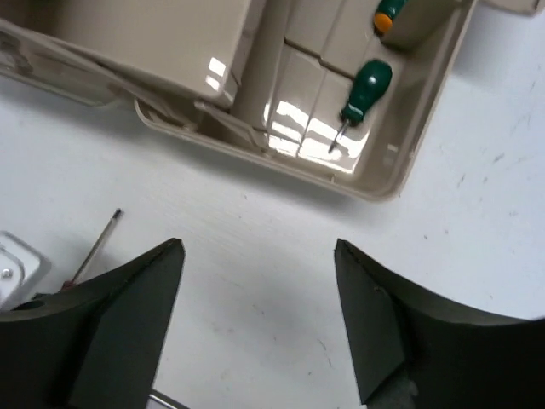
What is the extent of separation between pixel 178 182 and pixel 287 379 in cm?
25.1

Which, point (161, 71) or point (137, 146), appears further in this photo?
point (137, 146)

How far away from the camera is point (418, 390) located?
7.0 cm

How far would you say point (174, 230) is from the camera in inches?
14.51

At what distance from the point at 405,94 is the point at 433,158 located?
0.273ft

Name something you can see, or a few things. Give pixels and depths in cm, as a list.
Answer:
- green screwdriver (368,89): 31.7 cm
- toolbox (427,127): 24.2 cm

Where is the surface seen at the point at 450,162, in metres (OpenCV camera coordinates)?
(0.186, -0.050, 0.347)

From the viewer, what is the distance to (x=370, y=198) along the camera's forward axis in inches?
9.72

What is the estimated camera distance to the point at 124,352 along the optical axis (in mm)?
93

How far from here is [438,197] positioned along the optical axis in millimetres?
350

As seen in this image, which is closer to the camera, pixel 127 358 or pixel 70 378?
pixel 70 378

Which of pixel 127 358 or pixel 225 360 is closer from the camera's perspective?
pixel 127 358

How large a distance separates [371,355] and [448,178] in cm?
30.4

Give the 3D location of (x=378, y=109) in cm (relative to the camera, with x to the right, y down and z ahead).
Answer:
(11.0, -10.4, 34.6)

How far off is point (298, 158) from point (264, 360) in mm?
228

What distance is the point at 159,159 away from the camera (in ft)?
1.195

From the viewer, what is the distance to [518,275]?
0.350 meters

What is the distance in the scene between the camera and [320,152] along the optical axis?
35.1 cm
